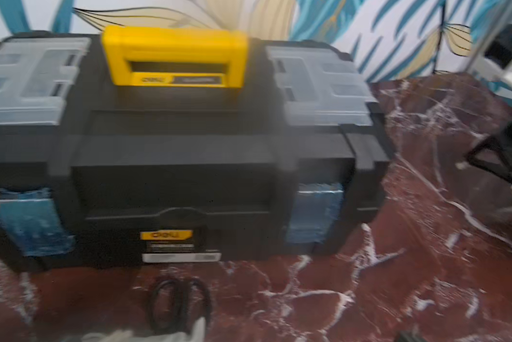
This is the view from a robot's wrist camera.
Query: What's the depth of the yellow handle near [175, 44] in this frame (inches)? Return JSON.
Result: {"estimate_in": 10.8}
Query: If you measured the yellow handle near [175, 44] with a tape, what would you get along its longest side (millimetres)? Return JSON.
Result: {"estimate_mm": 121}
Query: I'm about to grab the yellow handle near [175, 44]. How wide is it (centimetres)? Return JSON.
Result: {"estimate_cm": 5.1}
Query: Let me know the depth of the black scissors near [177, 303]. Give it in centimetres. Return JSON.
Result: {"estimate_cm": 35.6}
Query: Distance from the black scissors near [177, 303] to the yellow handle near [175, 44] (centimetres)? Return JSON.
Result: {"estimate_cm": 25.2}
